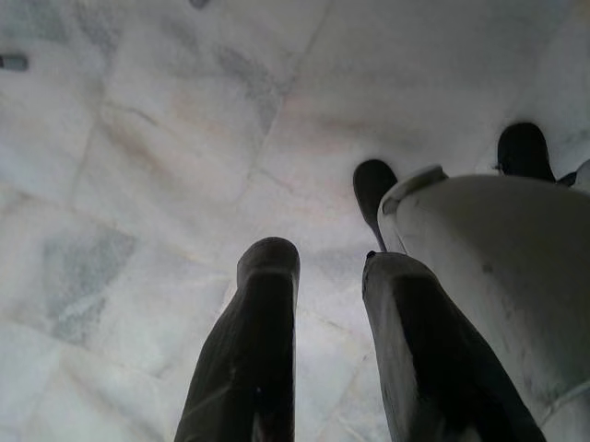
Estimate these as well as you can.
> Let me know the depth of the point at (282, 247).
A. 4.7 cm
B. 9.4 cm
B
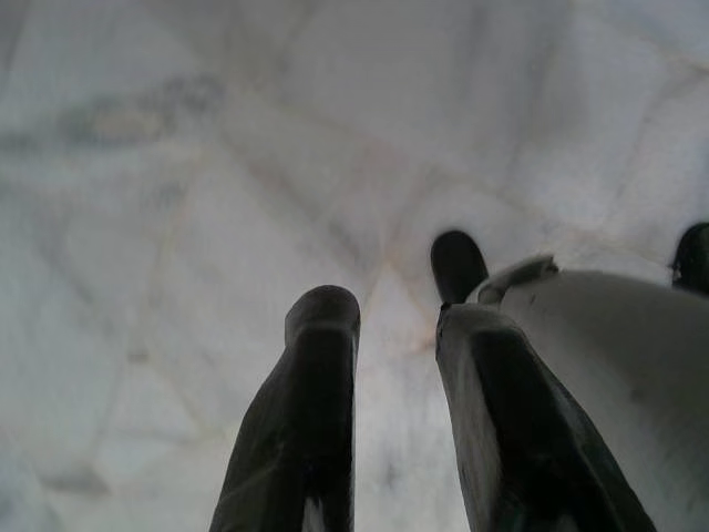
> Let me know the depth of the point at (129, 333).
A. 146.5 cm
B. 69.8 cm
B
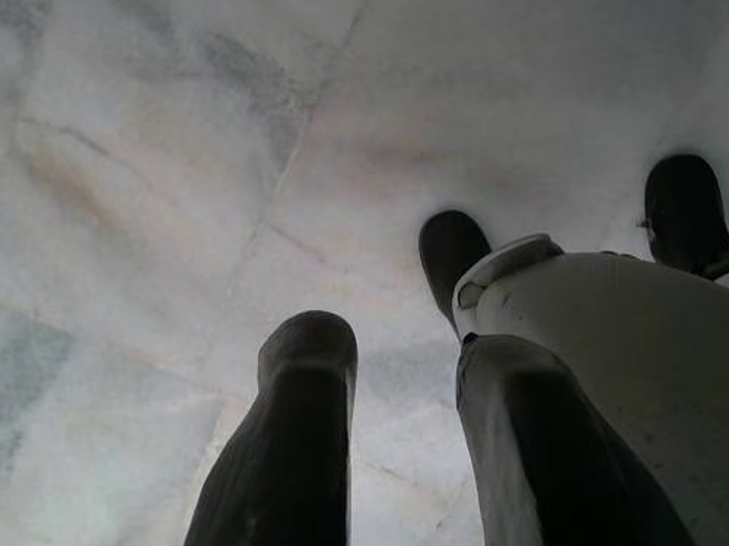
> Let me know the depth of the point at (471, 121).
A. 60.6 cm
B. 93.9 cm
A
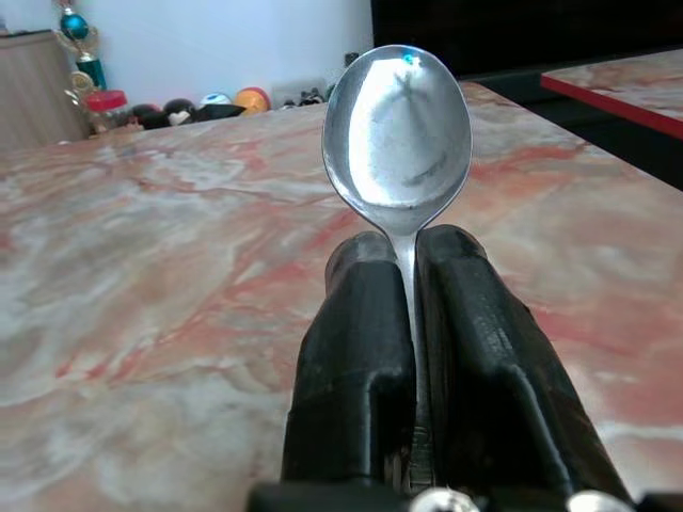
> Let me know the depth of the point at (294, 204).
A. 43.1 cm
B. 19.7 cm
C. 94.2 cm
A
